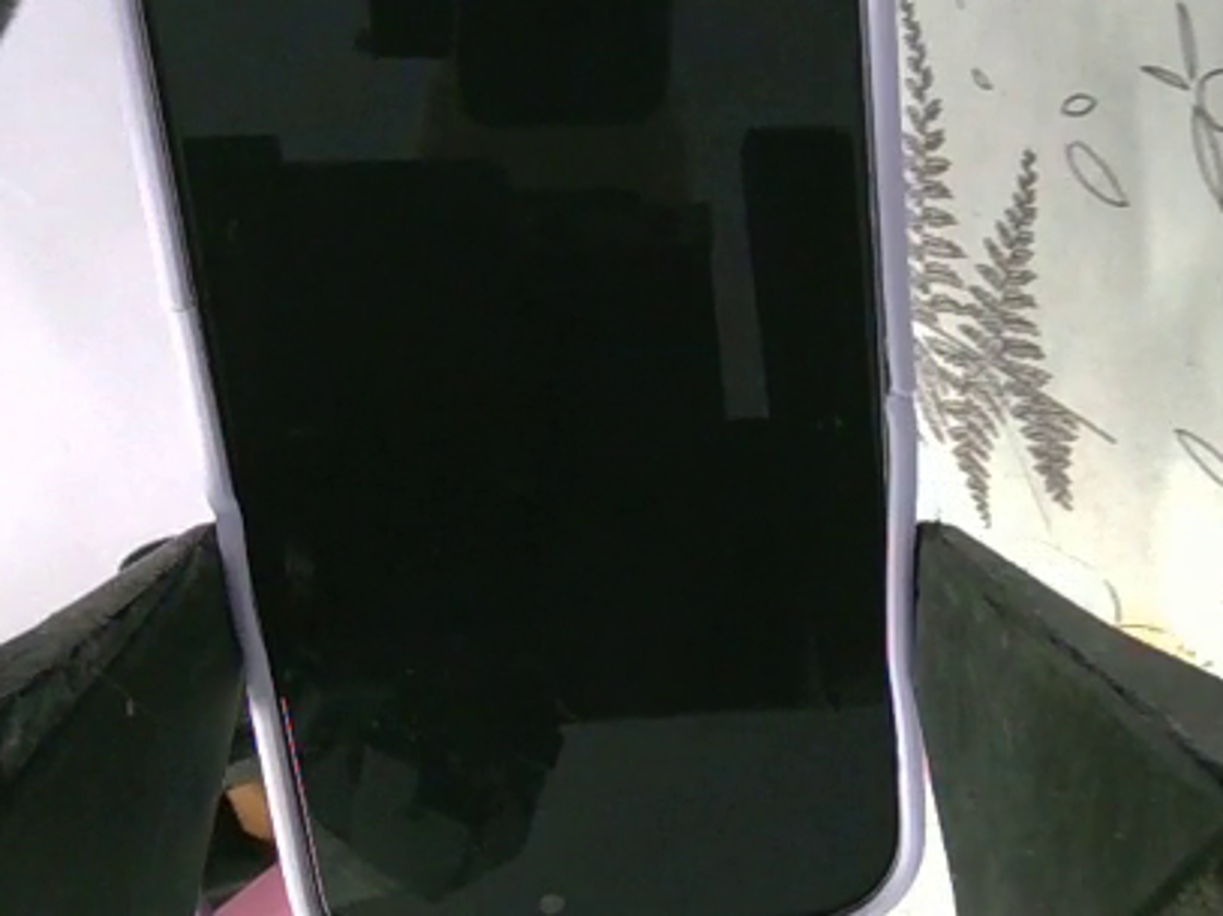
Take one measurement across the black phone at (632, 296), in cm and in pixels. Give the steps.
Physical size ≈ 7.1 cm
Edges: (193, 322), (904, 280)
Size in pixels = √((904 − 193)² + (322 − 280)²) = 712 px
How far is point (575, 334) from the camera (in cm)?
13.0
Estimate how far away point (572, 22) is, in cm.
12.0
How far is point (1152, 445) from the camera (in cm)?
15.6
